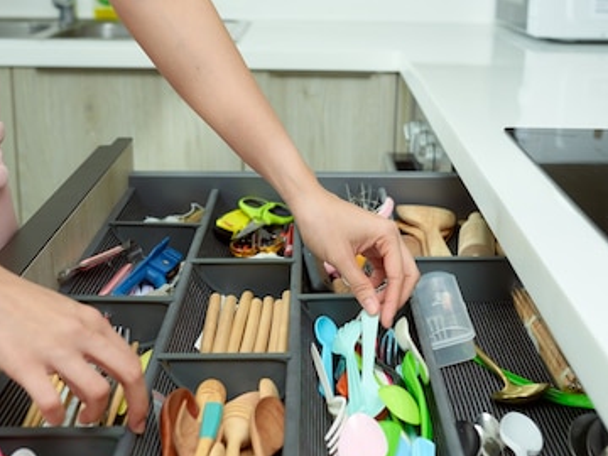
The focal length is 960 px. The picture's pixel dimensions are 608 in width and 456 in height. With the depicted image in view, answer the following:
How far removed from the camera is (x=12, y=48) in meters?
2.02

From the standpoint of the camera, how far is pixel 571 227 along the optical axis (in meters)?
0.76

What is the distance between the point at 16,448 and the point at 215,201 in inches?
23.2

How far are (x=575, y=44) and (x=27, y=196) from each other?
4.13 feet

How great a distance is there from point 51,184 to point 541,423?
5.17 feet

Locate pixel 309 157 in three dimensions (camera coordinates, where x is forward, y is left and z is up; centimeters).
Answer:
(209, -1, 15)

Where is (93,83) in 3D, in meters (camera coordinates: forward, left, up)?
(2.04, 0.45, 0.31)

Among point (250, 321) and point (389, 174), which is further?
point (389, 174)

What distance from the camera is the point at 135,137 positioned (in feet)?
6.81

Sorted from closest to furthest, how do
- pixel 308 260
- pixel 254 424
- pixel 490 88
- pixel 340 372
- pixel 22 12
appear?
pixel 254 424, pixel 340 372, pixel 308 260, pixel 490 88, pixel 22 12

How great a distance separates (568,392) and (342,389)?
0.19m

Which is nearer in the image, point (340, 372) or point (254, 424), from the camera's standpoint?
point (254, 424)

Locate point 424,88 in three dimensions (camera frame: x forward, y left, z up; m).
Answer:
(1.52, -0.19, 0.22)

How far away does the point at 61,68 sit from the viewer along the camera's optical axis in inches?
80.3

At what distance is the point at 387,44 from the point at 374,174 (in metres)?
0.94

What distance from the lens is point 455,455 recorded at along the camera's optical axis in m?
0.63

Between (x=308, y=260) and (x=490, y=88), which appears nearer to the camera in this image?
(x=308, y=260)

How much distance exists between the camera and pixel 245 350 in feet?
2.84

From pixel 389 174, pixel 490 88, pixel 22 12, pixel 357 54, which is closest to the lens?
pixel 389 174

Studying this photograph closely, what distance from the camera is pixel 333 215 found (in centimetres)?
85

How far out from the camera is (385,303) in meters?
0.81

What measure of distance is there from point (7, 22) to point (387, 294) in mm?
2038

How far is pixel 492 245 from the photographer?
1.10 m
